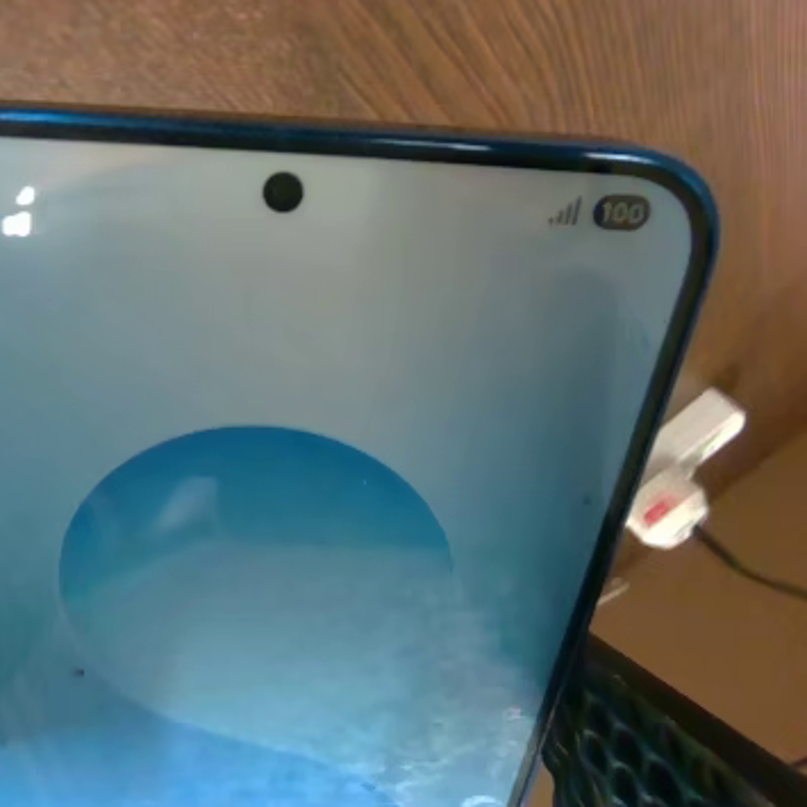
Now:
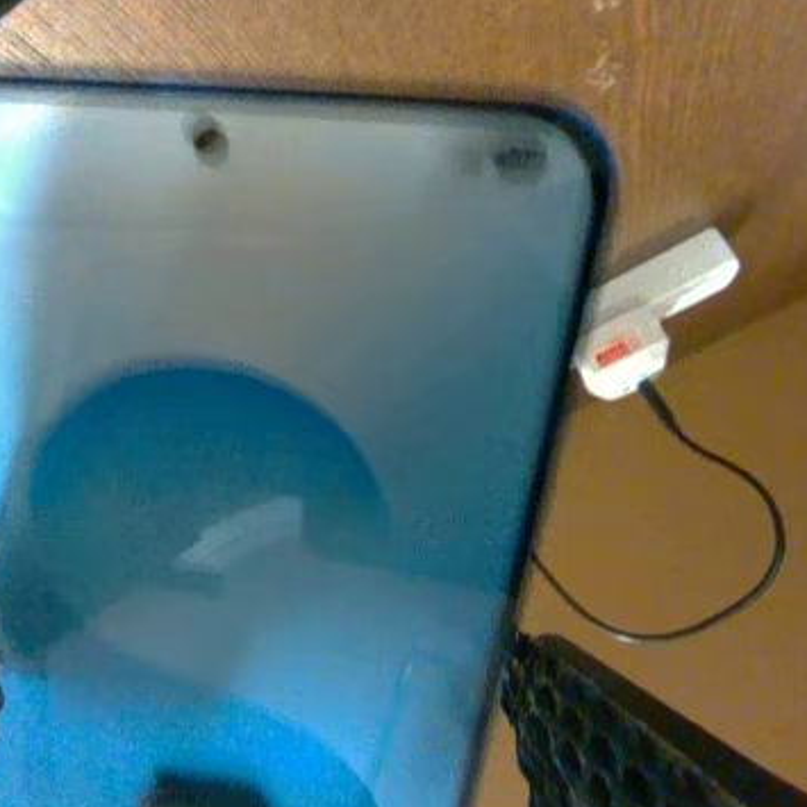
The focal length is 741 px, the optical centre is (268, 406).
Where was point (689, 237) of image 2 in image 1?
[692, 401]
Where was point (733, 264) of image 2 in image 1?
[740, 414]
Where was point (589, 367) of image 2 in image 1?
[640, 525]
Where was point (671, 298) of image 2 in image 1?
[697, 451]
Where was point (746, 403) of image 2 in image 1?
out of view
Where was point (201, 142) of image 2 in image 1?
moved
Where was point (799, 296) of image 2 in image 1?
out of view
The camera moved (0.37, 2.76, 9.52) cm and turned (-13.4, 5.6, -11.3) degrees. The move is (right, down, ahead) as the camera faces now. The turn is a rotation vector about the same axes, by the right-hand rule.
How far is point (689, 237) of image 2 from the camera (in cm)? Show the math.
In image 1: (692, 401)
Lens distortion: small
Without the rotation = (692, 401) rotated by (13.4, -5.6, 11.3) degrees = (617, 305)
Shift in x = 617 - 689 = -72 px
Pixels from centre = 617 - 268 = 349 px
Depth = (focal length * move right - pixels from centre * move ahead) / shift = (741 * 0.37 - 349 * 9.52) / (-72) = (274.17 - 3322.48) / (-72) = -3048.31 / (-72) = 42.3 cm
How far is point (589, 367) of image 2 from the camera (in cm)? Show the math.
In image 1: (640, 525)
Lens distortion: small
Without the rotation = (640, 525) rotated by (13.4, -5.6, 11.3) degrees = (535, 410)
Shift in x = 535 - 589 = -54 px
Pixels from centre = 535 - 268 = 267 px
Depth = (focal length * move right - pixels from centre * move ahead) / shift = (741 * 0.37 - 267 * 9.52) / (-54) = (274.17 - 2541.84) / (-54) = -2267.67 / (-54) = 42.0 cm
